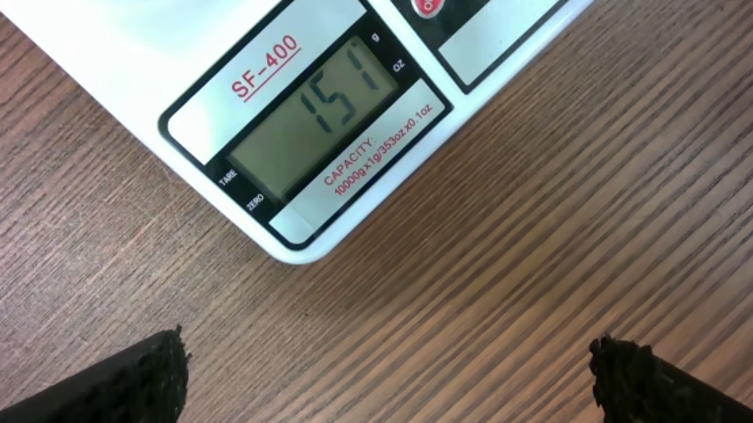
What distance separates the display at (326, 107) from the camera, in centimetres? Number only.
13.0

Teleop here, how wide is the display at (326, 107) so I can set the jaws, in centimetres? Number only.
1.9

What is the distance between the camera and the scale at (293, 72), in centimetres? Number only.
12.5

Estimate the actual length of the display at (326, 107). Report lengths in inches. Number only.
2.0

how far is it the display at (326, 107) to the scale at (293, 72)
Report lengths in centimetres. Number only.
1.3

